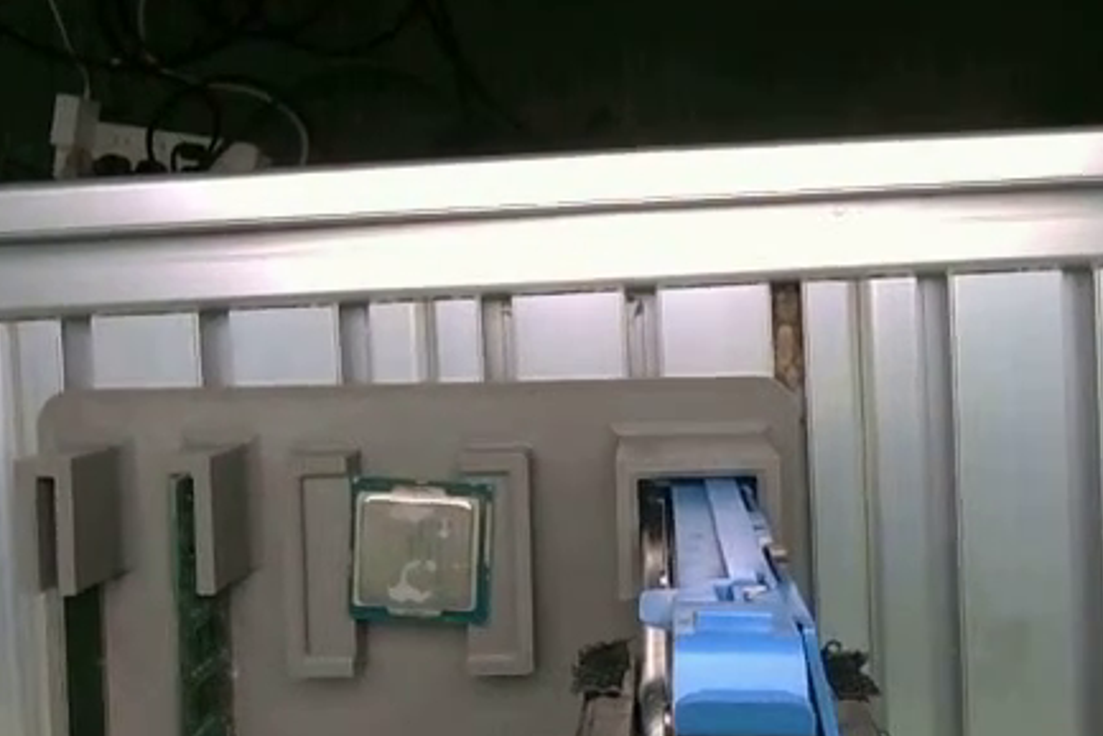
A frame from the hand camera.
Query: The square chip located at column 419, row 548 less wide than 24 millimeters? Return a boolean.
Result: False
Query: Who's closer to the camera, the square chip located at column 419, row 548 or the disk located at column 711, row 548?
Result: The disk.
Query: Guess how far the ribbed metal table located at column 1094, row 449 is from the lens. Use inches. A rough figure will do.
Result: Approx. 11 inches.
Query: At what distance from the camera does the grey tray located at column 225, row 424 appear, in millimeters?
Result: Approx. 271 millimeters.
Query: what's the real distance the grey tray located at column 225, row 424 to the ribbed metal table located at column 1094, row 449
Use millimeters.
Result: Approx. 237 millimeters.
